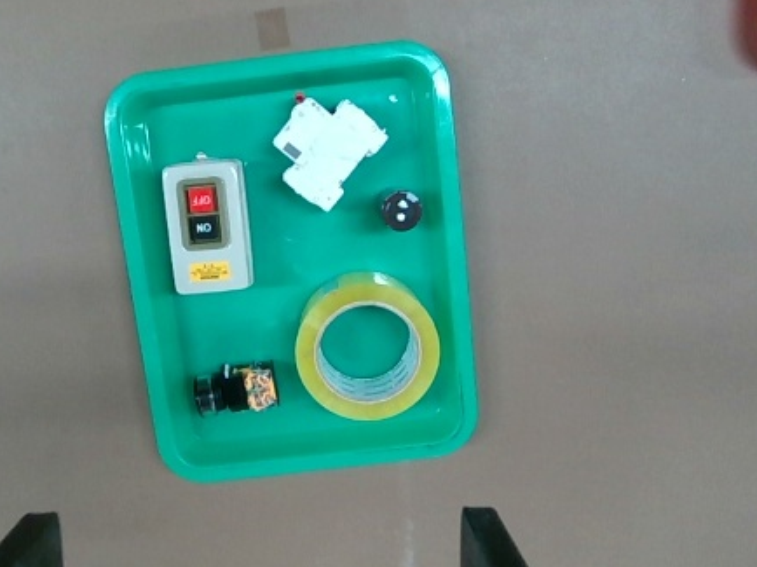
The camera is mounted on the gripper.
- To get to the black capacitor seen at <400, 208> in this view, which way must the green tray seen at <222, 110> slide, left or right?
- right
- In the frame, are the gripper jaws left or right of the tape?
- left
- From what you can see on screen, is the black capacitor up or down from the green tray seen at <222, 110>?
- down
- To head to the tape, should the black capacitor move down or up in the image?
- down
